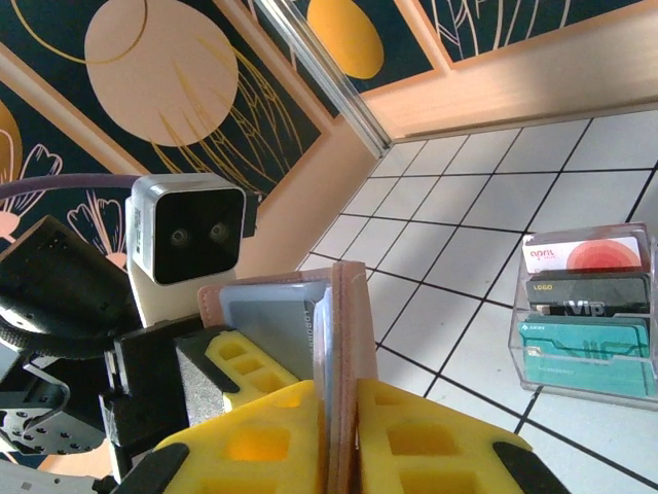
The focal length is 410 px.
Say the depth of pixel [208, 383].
Pixel [208, 383] has a depth from the camera of 13.7 centimetres.
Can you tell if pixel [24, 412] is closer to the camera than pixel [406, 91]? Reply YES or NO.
YES
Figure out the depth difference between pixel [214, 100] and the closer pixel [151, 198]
Behind pixel [151, 198], at a greater camera distance, sits pixel [214, 100], by 60.0 centimetres.
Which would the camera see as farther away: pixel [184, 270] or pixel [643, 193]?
Of pixel [184, 270] and pixel [643, 193], the one with the larger depth is pixel [643, 193].
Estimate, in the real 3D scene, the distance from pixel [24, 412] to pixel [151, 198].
The Euclidean distance from pixel [24, 412] to pixel [151, 198] measures 18.6 centimetres.
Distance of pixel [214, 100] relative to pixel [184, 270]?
The segment joining pixel [184, 270] and pixel [214, 100] has a length of 66.8 centimetres.
